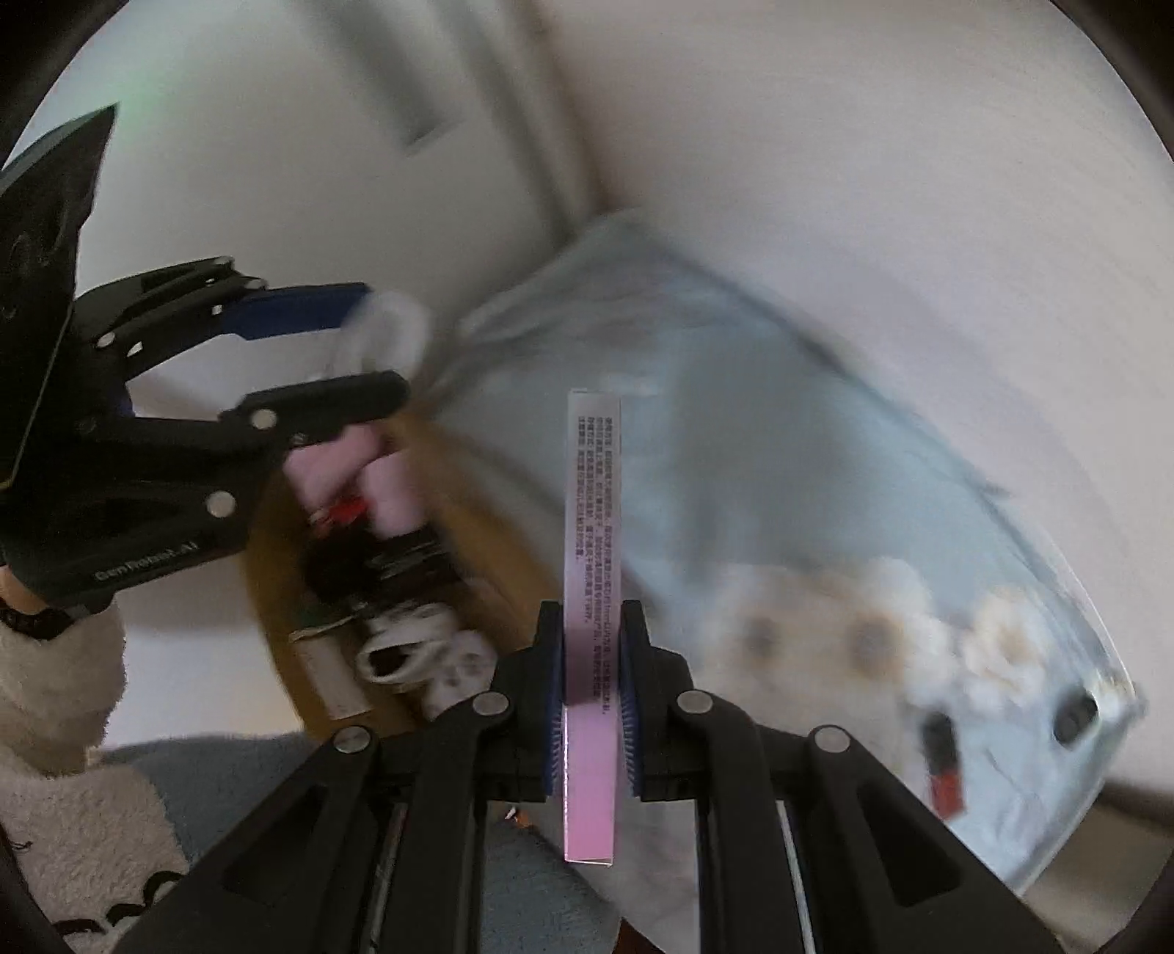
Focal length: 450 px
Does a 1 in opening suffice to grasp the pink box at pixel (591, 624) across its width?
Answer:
Yes
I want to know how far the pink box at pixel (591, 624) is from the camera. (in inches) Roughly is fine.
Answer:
Around 4 in
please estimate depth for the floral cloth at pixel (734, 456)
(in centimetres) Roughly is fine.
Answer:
Around 32 cm
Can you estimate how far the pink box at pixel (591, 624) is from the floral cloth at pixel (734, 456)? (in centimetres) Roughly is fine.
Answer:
Around 24 cm
